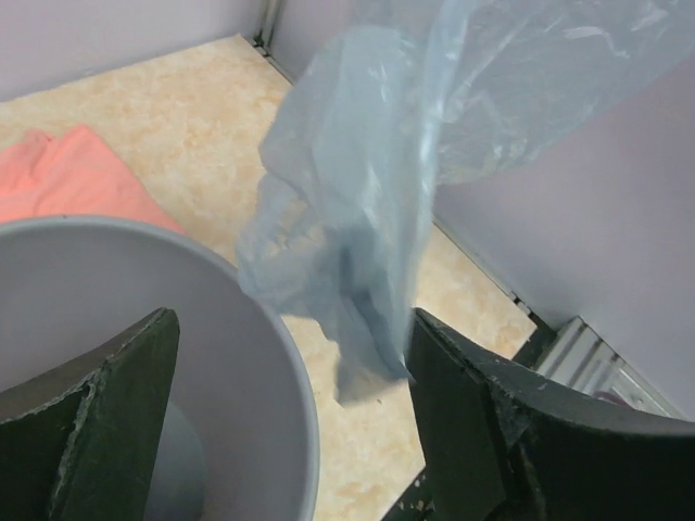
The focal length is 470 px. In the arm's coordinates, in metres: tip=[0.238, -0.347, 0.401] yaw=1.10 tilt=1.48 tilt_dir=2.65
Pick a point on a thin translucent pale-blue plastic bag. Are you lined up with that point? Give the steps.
Thin translucent pale-blue plastic bag: at (368, 119)
Spot straight below the gripper: (288, 321)
Offset right in the image: about 0.002 m
Offset up in the image: about 0.022 m
Image right, in the arm's axes = (cos(yaw), sin(yaw)) = (cos(1.10), sin(1.10)) = (0.454, 0.891)
Image up, in the arm's axes = (-sin(yaw), cos(yaw)) = (-0.891, 0.454)
Move = offset right * image right + offset up * image up = 0.002 * (0.454, 0.891) + 0.022 * (-0.891, 0.454) = (-0.019, 0.012) m
Goal = tip + move = (0.238, -0.347) + (-0.019, 0.012) = (0.219, -0.335) m
Length of the move = sqrt((-0.019)^2 + 0.012^2) = 0.022 m
Lined up (within 0.02 m)? 0.022 >= 0.02, so no
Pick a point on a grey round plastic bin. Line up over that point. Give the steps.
Grey round plastic bin: at (14, 297)
Spot straight below the gripper: (288, 321)
Offset right in the image: about -0.133 m
Offset up in the image: about 0.077 m
Image right, in the arm's axes = (cos(yaw), sin(yaw)) = (cos(1.10), sin(1.10)) = (0.454, 0.891)
Image up, in the arm's axes = (-sin(yaw), cos(yaw)) = (-0.891, 0.454)
Move = offset right * image right + offset up * image up = -0.133 * (0.454, 0.891) + 0.077 * (-0.891, 0.454) = (-0.129, -0.084) m
Goal = tip + move = (0.238, -0.347) + (-0.129, -0.084) = (0.109, -0.431) m
Length of the move = sqrt((-0.129)^2 + (-0.084)^2) = 0.154 m
Lined up before moving (within 0.02 m)? 0.154 >= 0.02, so no
